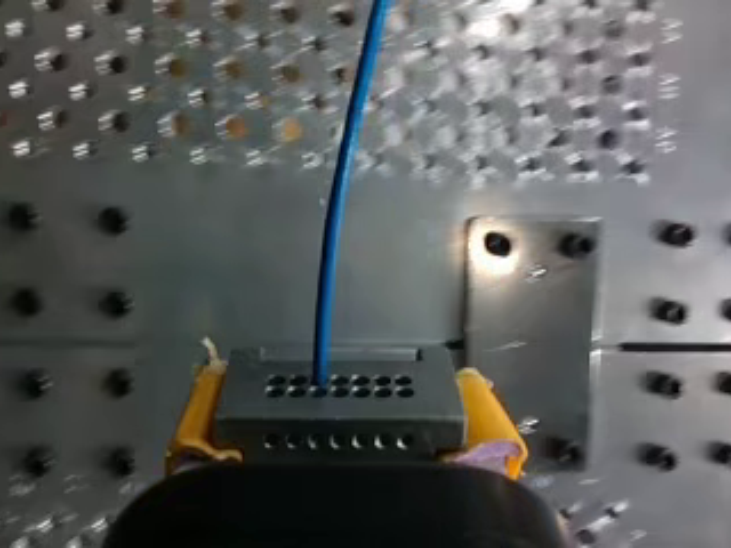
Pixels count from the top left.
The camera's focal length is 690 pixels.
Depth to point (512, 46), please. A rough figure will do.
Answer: 26 cm
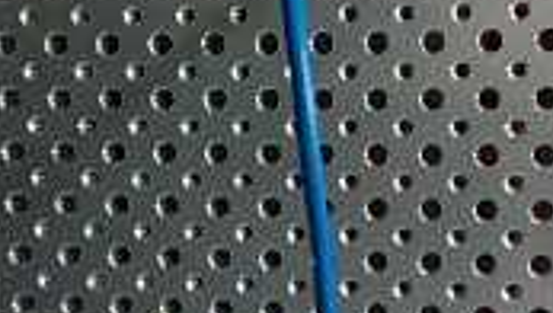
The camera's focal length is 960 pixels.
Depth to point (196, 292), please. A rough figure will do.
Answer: 37 cm
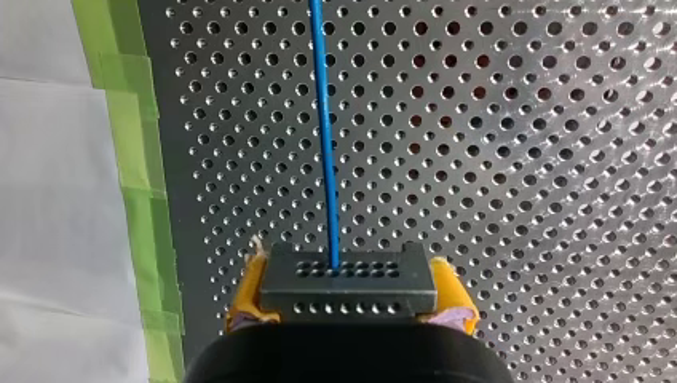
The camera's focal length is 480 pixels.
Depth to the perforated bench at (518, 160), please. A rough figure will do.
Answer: 33 cm
